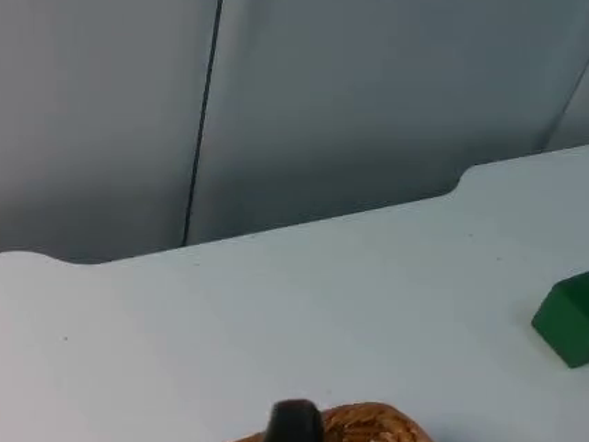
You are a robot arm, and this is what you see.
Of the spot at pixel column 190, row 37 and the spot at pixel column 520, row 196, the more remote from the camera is the spot at pixel column 520, row 196.
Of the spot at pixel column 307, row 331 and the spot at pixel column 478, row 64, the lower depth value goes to the spot at pixel column 307, row 331.
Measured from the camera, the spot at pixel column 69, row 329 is 24.5 inches away.
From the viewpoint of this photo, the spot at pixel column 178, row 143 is 27.5 inches away.
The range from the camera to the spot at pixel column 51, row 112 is 24.7 inches.
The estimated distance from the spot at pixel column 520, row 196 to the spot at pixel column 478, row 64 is 5.4 inches.
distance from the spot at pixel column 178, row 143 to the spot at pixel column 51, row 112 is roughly 4.4 inches
